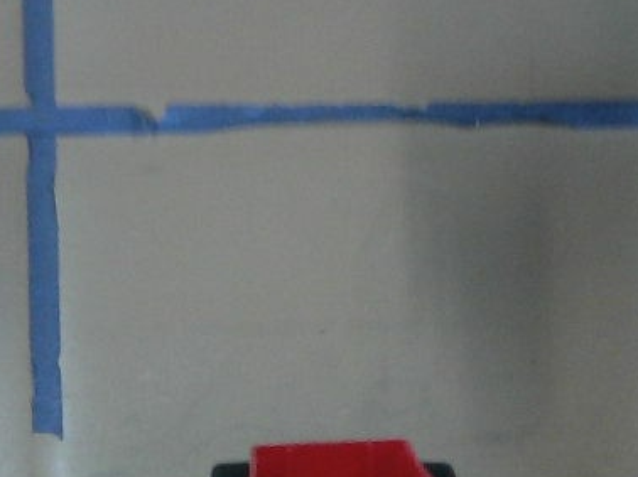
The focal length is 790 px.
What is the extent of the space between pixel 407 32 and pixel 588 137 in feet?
0.242

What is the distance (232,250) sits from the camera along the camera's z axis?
0.878 ft

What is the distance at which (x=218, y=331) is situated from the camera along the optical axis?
26.8 centimetres

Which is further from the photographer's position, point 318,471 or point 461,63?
point 461,63

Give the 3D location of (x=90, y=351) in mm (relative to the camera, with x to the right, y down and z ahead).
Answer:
(-77, 38, 263)

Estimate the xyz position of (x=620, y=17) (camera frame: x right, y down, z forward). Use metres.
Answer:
(0.106, -0.078, 0.282)

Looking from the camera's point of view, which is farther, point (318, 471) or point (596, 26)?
point (596, 26)

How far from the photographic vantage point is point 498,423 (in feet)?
0.921

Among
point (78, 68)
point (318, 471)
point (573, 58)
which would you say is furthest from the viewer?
point (573, 58)

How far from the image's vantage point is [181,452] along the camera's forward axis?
26.8 centimetres

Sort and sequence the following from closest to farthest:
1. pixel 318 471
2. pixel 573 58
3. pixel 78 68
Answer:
1. pixel 318 471
2. pixel 78 68
3. pixel 573 58

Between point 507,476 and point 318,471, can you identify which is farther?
point 507,476

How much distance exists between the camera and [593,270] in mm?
283

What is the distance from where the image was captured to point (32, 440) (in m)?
0.261

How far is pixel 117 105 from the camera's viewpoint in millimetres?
262

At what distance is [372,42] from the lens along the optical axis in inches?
10.69

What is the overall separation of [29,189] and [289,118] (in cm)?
9.1

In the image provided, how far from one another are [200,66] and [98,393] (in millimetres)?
117

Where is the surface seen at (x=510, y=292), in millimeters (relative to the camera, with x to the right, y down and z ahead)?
(67, 19, 280)

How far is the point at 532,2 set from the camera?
27.8 cm

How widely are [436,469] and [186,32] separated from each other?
17.2 centimetres

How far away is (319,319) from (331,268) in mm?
18

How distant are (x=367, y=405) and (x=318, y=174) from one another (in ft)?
0.269
